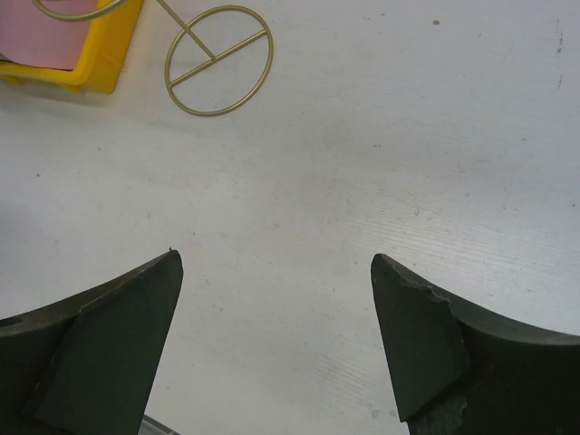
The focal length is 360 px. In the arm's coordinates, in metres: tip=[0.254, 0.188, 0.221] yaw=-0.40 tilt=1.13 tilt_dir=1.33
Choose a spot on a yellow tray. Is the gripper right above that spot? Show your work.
Yellow tray: at (97, 70)
Spot straight below the gripper: (348, 285)
Offset right in the picture ~ -0.292 m
Offset up in the picture ~ 0.257 m
Picture right, in the arm's axes = (cos(yaw), sin(yaw)) = (cos(-0.40), sin(-0.40)) = (0.921, -0.389)
Picture up, in the arm's axes = (-sin(yaw), cos(yaw)) = (0.389, 0.921)
Move = offset right * picture right + offset up * picture up = -0.292 * (0.921, -0.389) + 0.257 * (0.389, 0.921) = (-0.169, 0.350) m
Target = tip + move = (0.254, 0.188) + (-0.169, 0.350) = (0.085, 0.538) m
Distance to move = sqrt((-0.169)**2 + 0.350**2) = 0.389 m
Lined up (within 0.02 m)? 0.389 >= 0.02, so no
